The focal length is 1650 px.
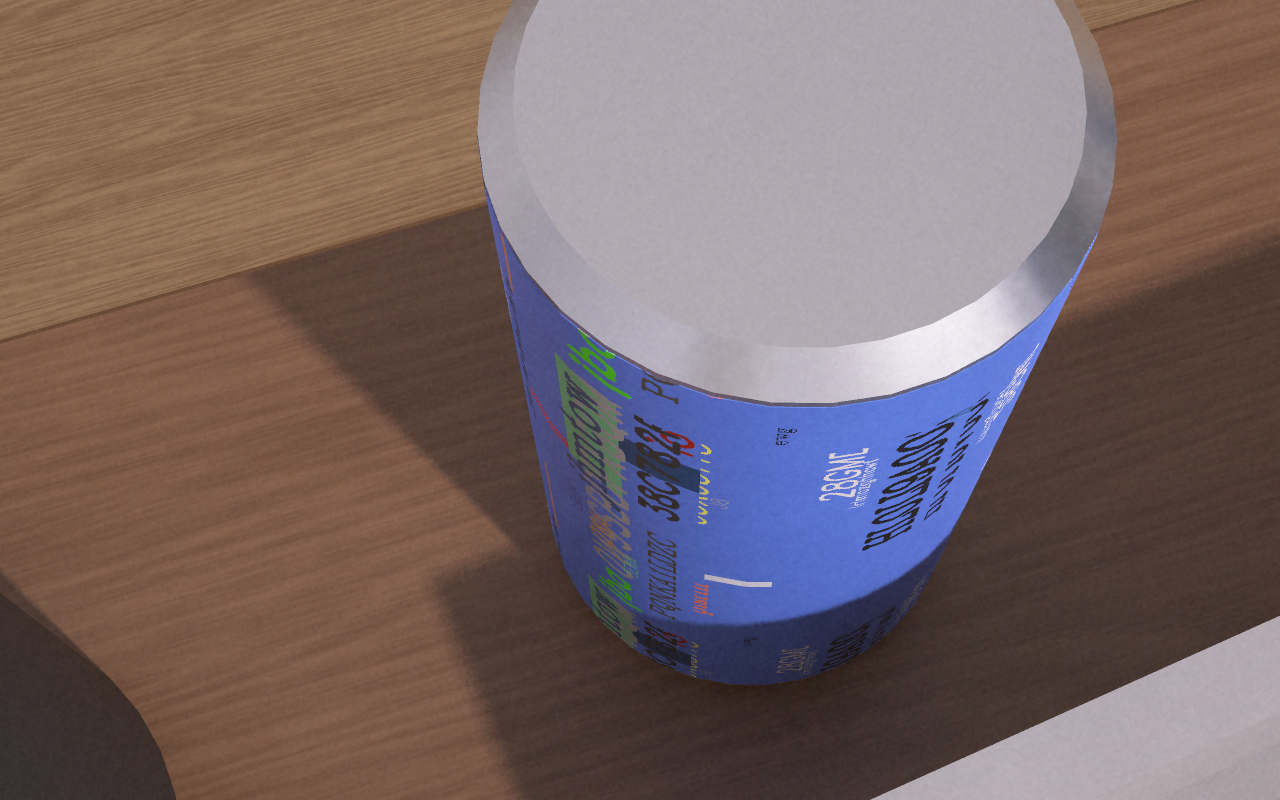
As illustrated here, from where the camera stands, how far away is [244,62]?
142.6cm

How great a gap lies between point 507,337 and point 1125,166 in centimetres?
11.8

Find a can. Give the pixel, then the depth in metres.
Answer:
(781,294), 0.158 metres

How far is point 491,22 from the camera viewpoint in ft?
4.719

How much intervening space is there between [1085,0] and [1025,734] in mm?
1352

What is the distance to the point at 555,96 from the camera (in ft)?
0.550

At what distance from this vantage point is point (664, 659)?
0.852ft

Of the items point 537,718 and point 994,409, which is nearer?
point 994,409

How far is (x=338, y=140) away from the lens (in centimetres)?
139.3

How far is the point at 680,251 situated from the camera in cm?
16.0

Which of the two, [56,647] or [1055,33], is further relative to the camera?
[56,647]

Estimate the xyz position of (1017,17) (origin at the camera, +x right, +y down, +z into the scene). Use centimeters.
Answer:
(3.9, -3.9, 17.1)

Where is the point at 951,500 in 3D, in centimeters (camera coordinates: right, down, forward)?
(3.9, 1.3, 20.9)

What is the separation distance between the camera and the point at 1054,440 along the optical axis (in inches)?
11.14

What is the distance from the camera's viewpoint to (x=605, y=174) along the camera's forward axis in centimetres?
16.4

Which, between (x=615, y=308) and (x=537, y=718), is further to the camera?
(x=537, y=718)

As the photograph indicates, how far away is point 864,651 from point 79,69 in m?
1.314

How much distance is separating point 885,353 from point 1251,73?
0.620 feet
